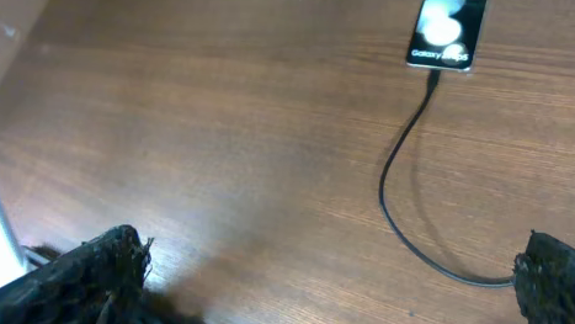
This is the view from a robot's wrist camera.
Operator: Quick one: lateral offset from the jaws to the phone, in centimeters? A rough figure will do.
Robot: About 12 cm right, I think.
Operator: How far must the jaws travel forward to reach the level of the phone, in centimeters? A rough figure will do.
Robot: Close to 36 cm.
